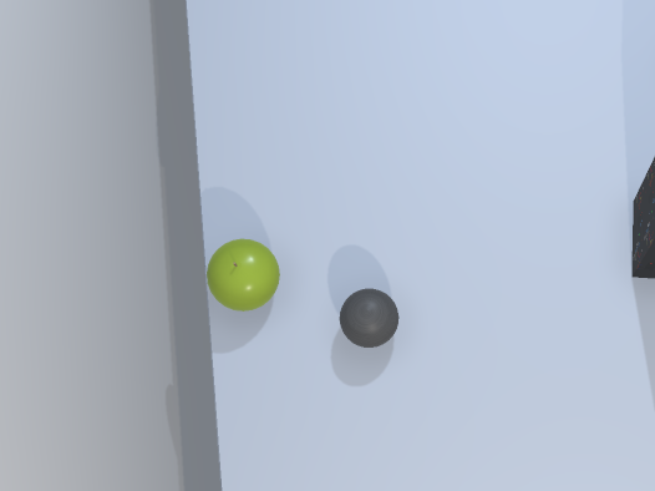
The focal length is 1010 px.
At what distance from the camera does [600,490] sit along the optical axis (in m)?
1.08

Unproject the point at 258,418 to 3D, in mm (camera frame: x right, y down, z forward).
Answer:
(-78, 196, 1153)

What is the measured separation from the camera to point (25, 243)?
0.90m

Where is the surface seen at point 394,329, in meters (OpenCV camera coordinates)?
(0.074, 0.093, 1.121)

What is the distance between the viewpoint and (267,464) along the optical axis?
1136 mm

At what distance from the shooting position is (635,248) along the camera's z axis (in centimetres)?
112.8

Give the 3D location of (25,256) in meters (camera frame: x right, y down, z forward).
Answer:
(-0.262, 0.009, 0.896)

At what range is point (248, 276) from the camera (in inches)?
44.35

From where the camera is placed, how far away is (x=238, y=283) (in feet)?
3.69

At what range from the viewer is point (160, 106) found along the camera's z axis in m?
1.47

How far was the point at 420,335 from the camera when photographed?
1.16 metres

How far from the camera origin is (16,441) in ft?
2.70
